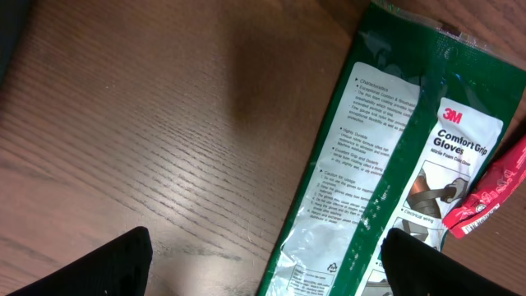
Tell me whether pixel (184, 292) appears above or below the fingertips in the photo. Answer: below
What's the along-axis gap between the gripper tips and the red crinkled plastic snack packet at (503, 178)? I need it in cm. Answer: 10.1 centimetres
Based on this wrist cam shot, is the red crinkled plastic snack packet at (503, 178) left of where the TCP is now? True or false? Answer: false
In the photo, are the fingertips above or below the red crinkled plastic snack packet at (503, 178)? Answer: below
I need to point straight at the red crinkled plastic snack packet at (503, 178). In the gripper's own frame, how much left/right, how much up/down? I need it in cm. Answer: right: 18.2 centimetres and down: 3.7 centimetres
